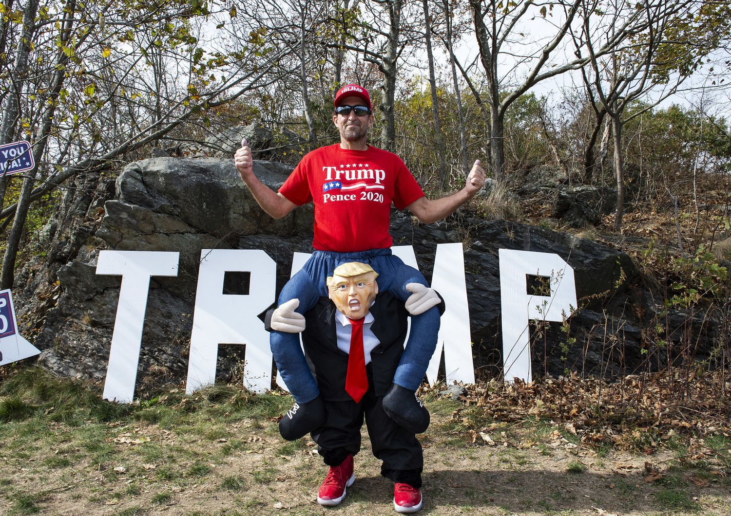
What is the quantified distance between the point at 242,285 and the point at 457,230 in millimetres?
2405

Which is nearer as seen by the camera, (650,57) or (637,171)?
(650,57)

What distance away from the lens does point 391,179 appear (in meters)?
3.13

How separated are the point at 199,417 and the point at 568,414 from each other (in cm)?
297

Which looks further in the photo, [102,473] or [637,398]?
[637,398]

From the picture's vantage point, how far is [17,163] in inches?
191

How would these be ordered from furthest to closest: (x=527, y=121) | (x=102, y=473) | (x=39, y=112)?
(x=527, y=121) > (x=39, y=112) > (x=102, y=473)

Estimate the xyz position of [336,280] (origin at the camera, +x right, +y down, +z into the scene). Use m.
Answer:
(-0.16, 0.12, 2.83)

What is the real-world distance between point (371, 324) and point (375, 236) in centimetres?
51

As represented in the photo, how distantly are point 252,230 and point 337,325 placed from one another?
2.80 m

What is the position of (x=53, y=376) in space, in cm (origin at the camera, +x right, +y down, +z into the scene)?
(-284, 108, 475)

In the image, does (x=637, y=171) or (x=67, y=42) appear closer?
(x=67, y=42)

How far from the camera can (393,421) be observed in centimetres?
284

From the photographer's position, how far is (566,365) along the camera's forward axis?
537 cm

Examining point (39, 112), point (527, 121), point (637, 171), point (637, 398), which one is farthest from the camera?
point (527, 121)

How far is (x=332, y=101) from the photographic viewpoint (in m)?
8.63

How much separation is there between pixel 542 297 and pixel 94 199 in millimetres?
4935

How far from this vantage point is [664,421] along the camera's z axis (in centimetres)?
388

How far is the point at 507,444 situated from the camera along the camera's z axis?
3.76m

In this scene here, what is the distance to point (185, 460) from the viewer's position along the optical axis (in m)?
3.54

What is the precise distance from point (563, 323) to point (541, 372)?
23.5 inches

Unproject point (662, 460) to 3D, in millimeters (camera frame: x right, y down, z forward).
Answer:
(1975, 1352, 3463)

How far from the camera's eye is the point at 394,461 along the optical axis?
113 inches
